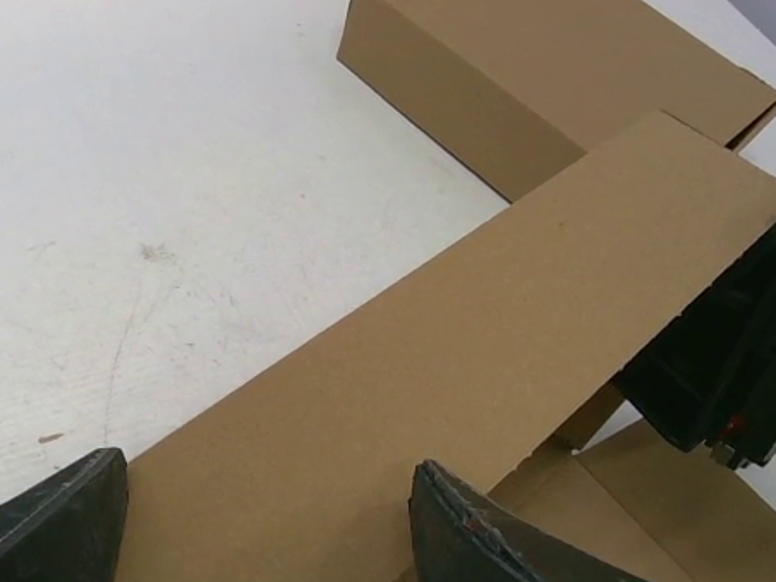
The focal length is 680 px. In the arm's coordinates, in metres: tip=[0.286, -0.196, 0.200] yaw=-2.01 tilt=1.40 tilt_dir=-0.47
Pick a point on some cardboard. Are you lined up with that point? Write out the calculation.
Cardboard: pixel (519, 69)
Going straight down, the gripper lands at: (262, 480)
Gap right in the image ≈ 0.169 m
Gap up in the image ≈ 0.338 m
Image right, in the arm's axes = (cos(yaw), sin(yaw)) = (cos(-2.01), sin(-2.01)) = (-0.425, -0.905)
Image up, in the arm's axes = (-sin(yaw), cos(yaw)) = (0.905, -0.425)
Move = gap right × image right + gap up × image up = 0.169 × (-0.425, -0.905) + 0.338 × (0.905, -0.425) = (0.234, -0.297) m
New position = tip + move = (0.286, -0.196) + (0.234, -0.297) = (0.520, -0.493) m
Distance to move = √(0.234² + (-0.297)²) = 0.378 m
Lined up (within 0.02 m)? 0.378 ≥ 0.02, so no
